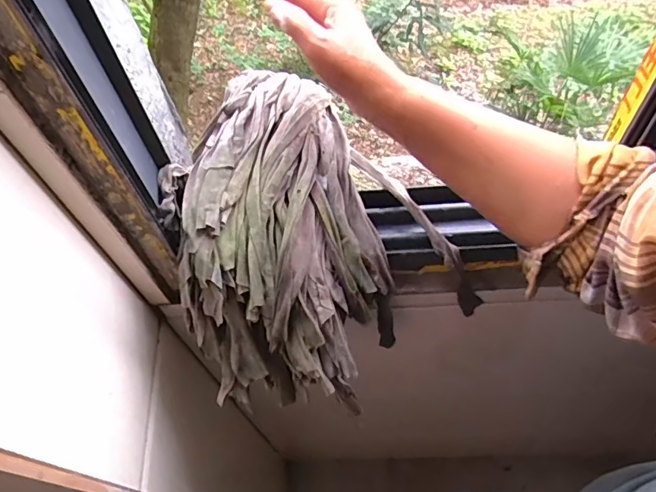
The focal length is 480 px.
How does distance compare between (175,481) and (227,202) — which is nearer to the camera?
(227,202)

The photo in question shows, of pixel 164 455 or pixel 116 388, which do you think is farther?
pixel 164 455

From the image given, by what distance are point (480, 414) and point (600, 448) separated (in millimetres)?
263

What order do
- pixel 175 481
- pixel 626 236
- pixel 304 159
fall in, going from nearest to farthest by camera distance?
1. pixel 626 236
2. pixel 304 159
3. pixel 175 481

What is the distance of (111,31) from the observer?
0.40 meters

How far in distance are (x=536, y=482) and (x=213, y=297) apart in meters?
1.04

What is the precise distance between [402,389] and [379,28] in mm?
1312

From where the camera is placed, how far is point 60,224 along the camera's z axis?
0.36m

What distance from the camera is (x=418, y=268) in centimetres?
46.4

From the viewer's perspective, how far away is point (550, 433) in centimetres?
111.9

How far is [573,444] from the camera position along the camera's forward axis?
1.11 m

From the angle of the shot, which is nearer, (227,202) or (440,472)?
(227,202)

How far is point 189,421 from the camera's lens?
42.53 inches

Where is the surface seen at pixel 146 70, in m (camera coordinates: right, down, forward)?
(-0.175, -0.169, 0.461)

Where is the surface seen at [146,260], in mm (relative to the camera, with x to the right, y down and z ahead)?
(-166, 13, 441)

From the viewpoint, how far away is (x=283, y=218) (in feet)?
1.39

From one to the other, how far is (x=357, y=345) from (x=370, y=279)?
0.77 meters

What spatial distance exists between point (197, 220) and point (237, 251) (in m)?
0.04

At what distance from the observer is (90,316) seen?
1.289ft

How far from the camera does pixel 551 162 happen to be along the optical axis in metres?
0.34

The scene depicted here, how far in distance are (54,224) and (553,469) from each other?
1.18 metres

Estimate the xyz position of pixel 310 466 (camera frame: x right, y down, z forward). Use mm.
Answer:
(-41, 532, 1158)

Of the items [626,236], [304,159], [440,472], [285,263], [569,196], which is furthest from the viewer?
[440,472]
